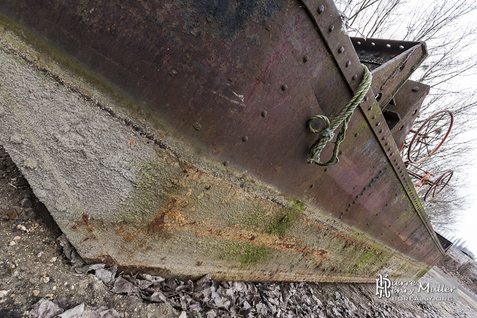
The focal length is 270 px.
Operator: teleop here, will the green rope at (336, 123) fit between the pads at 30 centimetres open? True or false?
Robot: true
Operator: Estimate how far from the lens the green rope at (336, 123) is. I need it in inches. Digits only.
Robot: 50.0
